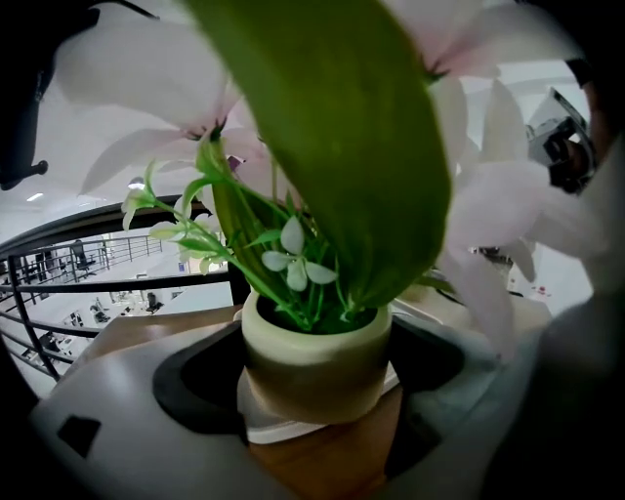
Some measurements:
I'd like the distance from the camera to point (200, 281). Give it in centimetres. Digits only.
37.3
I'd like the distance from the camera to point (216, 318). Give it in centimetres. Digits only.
25.2
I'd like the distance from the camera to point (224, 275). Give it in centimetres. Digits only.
39.6
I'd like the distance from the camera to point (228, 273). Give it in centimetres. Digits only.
39.6
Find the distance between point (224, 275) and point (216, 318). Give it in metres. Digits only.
0.172
